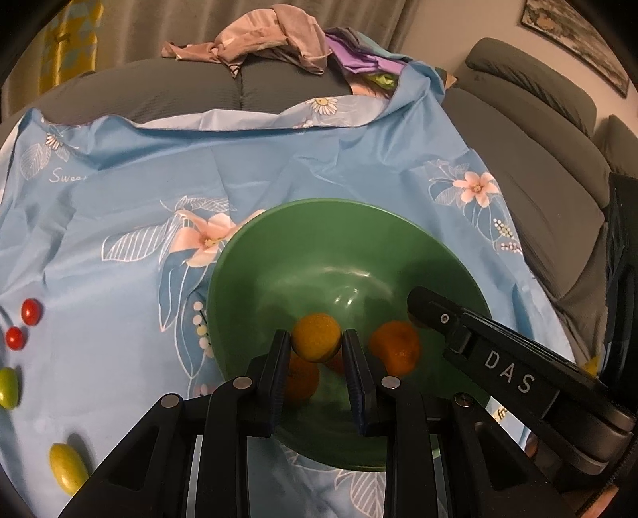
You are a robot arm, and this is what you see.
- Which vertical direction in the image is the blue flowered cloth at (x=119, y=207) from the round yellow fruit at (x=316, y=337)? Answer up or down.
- up
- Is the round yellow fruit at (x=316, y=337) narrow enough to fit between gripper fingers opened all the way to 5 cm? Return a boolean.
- true
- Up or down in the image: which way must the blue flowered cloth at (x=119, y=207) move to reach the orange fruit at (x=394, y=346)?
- down
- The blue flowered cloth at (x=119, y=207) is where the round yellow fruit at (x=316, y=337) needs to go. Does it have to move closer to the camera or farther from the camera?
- farther
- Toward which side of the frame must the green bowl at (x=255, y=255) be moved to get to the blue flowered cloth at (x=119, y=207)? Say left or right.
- left
